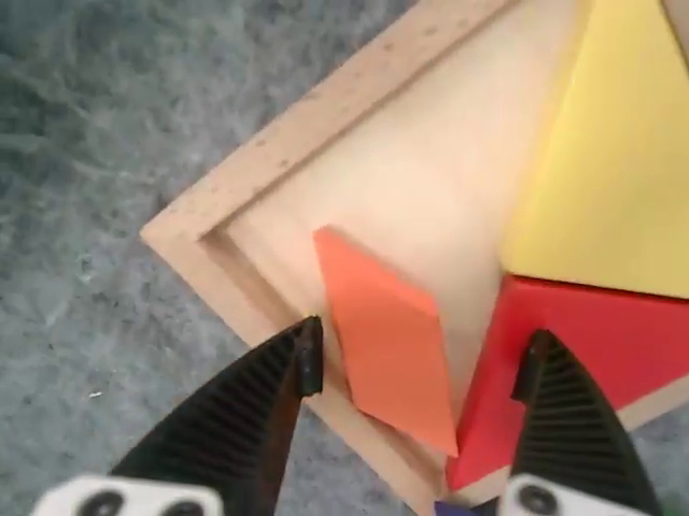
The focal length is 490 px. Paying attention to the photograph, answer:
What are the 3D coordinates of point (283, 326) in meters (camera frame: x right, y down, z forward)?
(-0.014, 0.019, 0.123)

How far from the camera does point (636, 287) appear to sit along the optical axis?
0.375ft

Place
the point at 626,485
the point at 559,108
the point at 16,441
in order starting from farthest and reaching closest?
the point at 16,441 → the point at 559,108 → the point at 626,485

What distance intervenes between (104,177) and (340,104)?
0.06m

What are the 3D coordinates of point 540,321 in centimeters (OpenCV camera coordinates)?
(4.9, 1.7, 12.0)

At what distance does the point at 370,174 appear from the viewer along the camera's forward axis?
11.5 cm

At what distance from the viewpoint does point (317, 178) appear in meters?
0.12

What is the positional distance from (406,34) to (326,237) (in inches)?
1.86

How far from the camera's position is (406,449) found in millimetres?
140

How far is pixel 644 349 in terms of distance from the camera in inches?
4.81

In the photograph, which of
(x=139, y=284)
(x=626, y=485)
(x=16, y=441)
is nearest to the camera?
(x=626, y=485)

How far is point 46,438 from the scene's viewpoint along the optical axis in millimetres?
144

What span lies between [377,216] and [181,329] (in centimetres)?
5.9

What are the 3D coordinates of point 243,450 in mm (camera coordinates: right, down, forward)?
(-16, 34, 84)

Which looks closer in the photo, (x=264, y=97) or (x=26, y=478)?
(x=264, y=97)

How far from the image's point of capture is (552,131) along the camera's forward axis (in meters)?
0.10

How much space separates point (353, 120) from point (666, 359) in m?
0.10

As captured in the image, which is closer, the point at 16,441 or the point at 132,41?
the point at 132,41

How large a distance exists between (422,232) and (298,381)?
4.6cm

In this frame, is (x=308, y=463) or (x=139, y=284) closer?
(x=139, y=284)

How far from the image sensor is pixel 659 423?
142 millimetres

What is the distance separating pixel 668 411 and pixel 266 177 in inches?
4.73

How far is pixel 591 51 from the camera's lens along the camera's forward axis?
9.5cm
